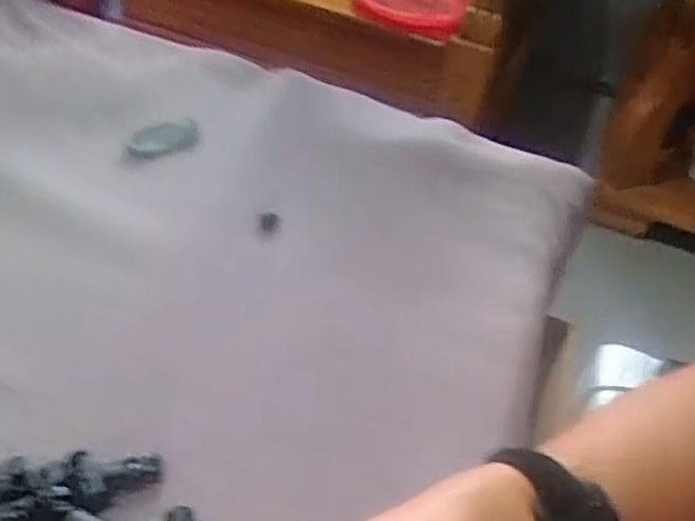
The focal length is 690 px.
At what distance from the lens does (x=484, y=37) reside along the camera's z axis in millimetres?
1302

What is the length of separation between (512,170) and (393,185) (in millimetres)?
106

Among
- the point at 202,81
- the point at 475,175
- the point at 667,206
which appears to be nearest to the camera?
the point at 475,175

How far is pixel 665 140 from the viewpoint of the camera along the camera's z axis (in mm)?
1326

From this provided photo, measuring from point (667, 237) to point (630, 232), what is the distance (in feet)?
0.28

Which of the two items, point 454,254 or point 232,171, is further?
point 232,171

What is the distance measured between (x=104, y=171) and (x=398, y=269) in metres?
0.22

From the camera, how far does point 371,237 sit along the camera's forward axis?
461 millimetres

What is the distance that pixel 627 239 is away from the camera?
1.46 m

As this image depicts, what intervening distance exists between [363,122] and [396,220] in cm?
17.2

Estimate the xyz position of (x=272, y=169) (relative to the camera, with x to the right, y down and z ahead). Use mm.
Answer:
(-58, -70, 529)

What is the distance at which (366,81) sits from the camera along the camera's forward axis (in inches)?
58.88

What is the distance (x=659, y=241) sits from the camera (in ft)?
4.78

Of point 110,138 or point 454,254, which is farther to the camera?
point 110,138

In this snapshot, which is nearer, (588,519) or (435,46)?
(588,519)

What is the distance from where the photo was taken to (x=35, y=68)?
0.56 meters

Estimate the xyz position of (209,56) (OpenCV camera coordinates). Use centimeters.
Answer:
(-12.4, -18.4, 62.0)

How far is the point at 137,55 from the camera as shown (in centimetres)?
60.5

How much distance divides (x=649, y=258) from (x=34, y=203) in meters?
1.33

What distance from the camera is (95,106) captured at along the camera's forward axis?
1.735 ft

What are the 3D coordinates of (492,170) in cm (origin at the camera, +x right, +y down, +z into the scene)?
(11.1, -6.8, 52.3)

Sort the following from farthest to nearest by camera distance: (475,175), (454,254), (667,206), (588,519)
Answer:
(667,206) → (475,175) → (454,254) → (588,519)

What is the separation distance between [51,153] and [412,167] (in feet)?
0.82
